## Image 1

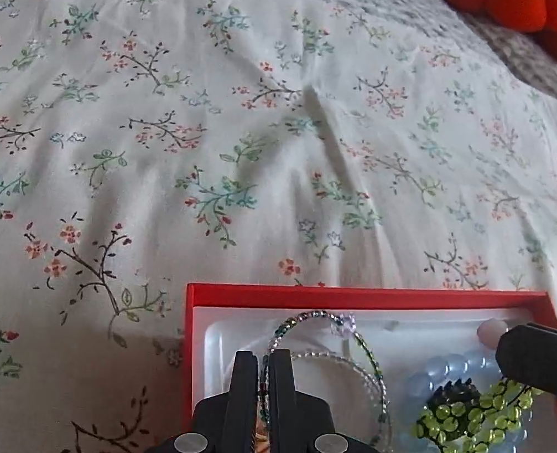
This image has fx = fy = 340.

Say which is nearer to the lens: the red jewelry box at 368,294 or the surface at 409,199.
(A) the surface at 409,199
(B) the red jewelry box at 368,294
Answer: B
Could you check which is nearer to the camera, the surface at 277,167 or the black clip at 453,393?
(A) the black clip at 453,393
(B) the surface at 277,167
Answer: A
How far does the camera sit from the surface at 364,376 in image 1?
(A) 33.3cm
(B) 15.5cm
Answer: B
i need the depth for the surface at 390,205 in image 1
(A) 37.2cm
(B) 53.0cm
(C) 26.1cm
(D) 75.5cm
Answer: C
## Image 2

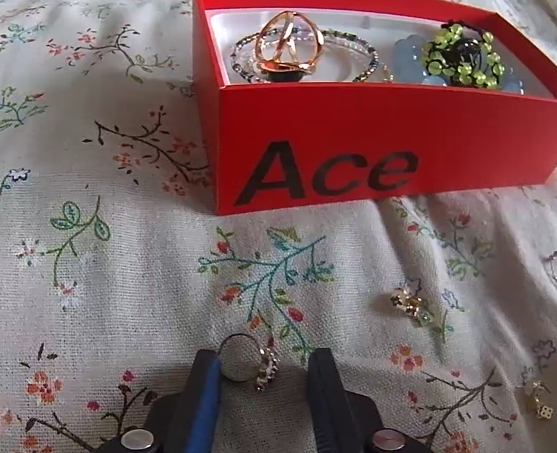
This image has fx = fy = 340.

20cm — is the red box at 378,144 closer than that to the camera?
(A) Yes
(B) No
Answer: A
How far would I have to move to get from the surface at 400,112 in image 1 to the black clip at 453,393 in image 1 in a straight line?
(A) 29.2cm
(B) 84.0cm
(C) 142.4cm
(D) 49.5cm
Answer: A
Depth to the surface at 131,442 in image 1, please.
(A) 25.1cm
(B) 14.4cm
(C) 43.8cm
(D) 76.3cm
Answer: B
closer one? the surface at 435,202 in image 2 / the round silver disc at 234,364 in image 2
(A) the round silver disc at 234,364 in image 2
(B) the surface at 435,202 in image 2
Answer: A
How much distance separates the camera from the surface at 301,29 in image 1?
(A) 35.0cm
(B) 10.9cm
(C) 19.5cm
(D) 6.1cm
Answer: A
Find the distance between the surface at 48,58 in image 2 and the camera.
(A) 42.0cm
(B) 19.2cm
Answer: B
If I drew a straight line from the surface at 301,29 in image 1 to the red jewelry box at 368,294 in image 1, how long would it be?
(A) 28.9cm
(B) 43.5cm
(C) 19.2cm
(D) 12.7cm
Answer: A
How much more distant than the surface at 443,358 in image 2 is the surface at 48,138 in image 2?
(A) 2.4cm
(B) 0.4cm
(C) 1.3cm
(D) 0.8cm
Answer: A
